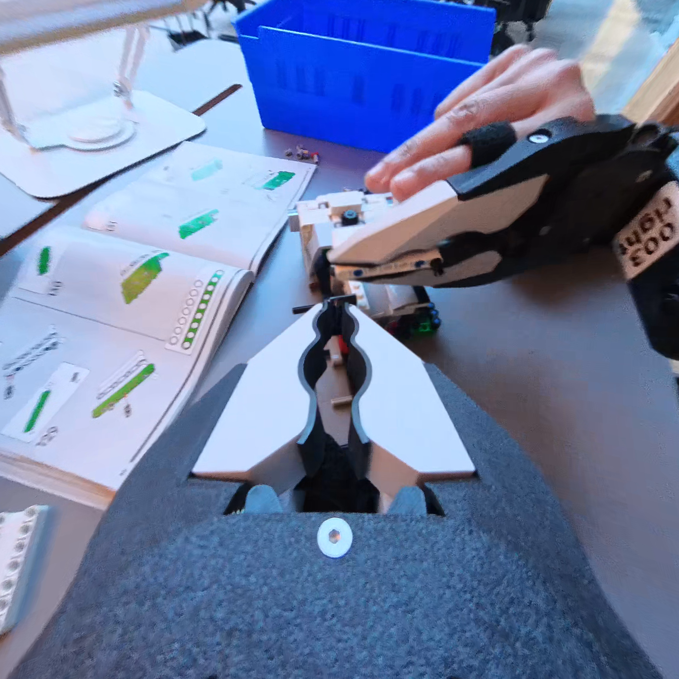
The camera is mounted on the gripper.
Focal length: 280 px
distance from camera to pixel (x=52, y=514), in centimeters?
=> 16.8
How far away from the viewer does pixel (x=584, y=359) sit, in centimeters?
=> 23.6
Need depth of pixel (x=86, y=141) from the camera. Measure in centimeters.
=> 34.4
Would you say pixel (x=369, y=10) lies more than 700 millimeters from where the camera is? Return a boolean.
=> False
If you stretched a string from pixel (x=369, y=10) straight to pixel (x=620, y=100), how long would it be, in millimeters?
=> 3291
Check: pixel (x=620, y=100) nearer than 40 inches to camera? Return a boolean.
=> False
